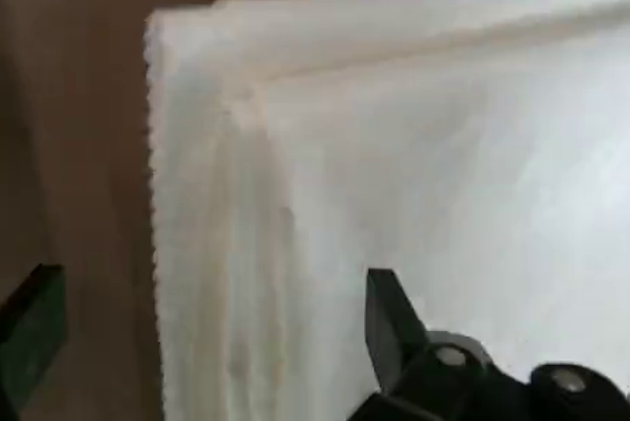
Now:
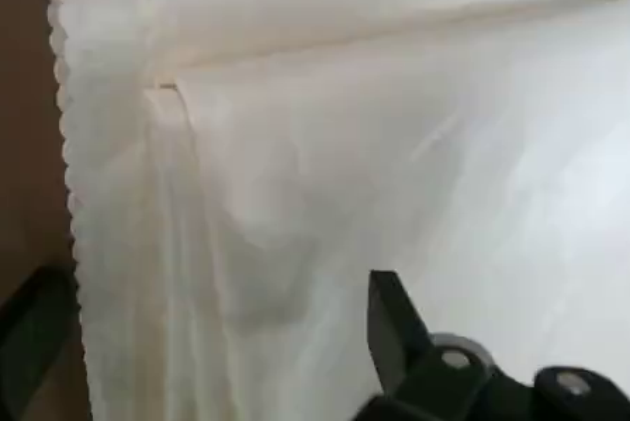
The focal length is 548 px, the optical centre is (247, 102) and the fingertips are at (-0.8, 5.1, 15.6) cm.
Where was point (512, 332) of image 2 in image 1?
[515, 314]
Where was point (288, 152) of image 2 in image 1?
[337, 155]
